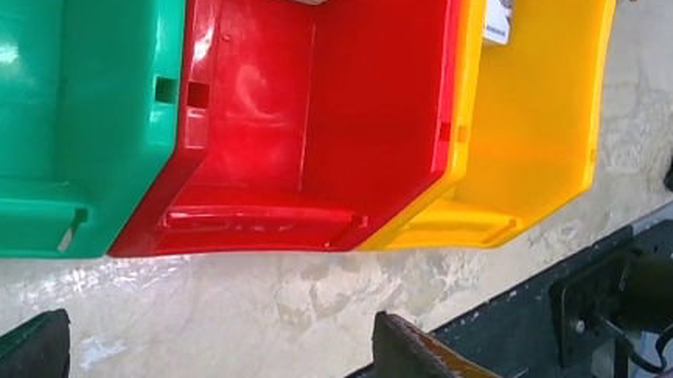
- Which side should I shove the yellow bin at (527, 100) from, left or right, so it slides out of the frame across the closer side edge?
- left
- If air were blown at the yellow bin at (527, 100) from the outside inward toward the photo's middle, which way would the yellow bin at (527, 100) be pushed, left or right?
- left
